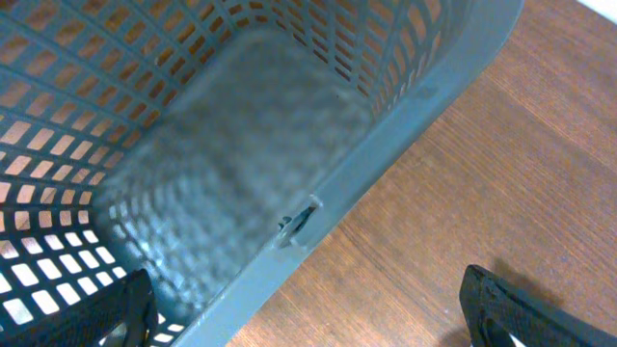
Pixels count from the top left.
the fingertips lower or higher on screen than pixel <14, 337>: higher
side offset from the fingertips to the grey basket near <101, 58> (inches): left by 8
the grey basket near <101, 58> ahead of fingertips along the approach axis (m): 0.23
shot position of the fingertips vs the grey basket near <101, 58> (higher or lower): lower
